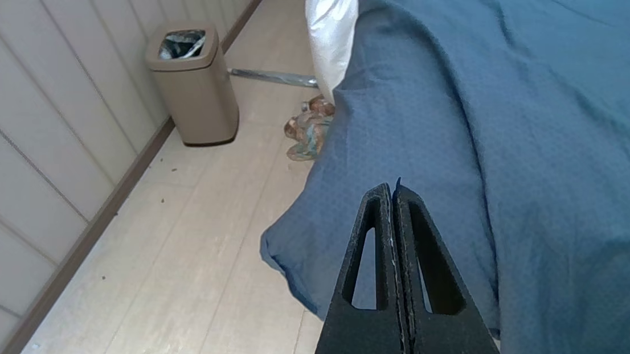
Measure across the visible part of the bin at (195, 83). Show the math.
Real size ≈ 21.1 cm
Opposite edges: (161, 94), (228, 73)
Apparent size = √((228 - 161)² + (94 - 73)²) = 70 px
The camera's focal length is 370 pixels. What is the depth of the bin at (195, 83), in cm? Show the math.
Depth = focal length · real size / apparent size = 370 · 21.1 / 70 = 111.5 cm
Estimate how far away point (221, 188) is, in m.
1.165
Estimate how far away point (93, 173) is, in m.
1.023
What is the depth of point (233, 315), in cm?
90.5
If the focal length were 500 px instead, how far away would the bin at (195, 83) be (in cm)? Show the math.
Depth = focal length · real size / apparent size = 500 · 21.1 / 70 = 150.7 cm
